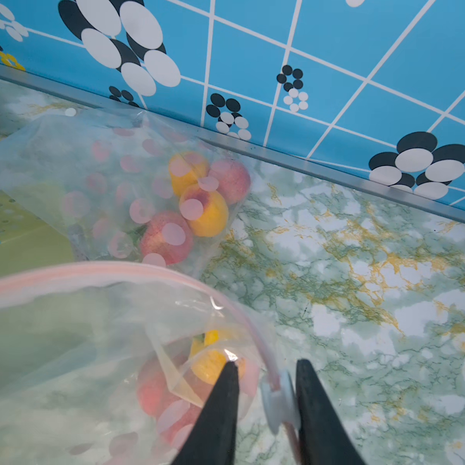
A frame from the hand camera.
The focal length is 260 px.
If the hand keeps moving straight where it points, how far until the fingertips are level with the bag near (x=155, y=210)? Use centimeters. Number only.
22.9
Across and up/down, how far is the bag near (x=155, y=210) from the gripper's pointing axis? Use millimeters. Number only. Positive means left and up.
129, -36
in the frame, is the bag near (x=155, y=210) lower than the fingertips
no
